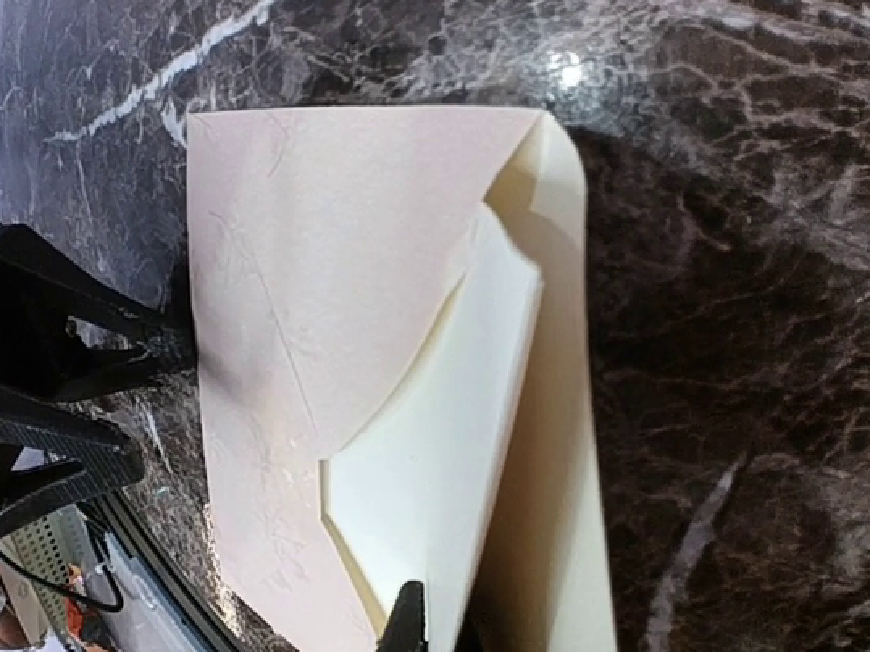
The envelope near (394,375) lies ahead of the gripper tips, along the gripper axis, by 2.1 cm.
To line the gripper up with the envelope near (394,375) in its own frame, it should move 0.6 cm left and 3.7 cm up.
